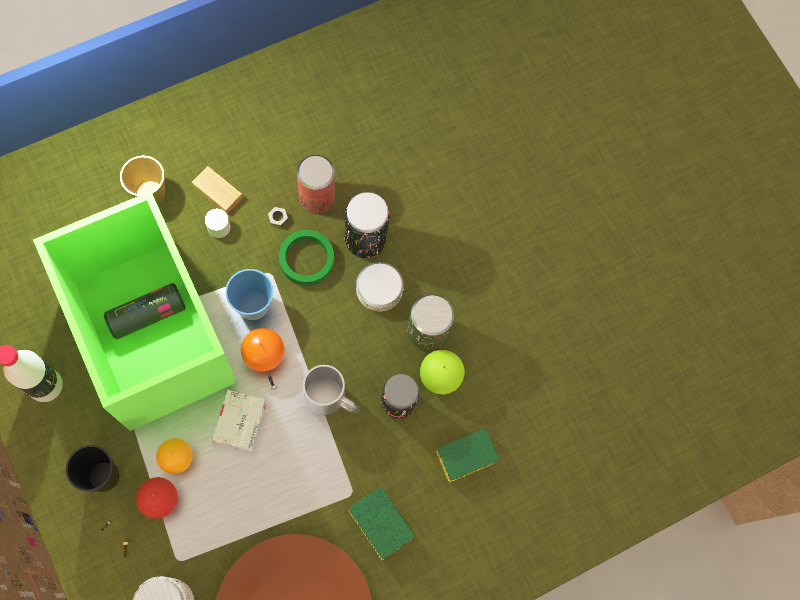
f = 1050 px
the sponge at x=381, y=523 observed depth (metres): 1.77
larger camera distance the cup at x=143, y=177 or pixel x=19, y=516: pixel x=19, y=516
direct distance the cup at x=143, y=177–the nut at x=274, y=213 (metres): 0.25
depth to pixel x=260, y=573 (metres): 1.76
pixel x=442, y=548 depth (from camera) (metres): 1.79
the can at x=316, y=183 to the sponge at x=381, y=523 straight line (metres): 0.59
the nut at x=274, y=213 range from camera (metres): 1.93
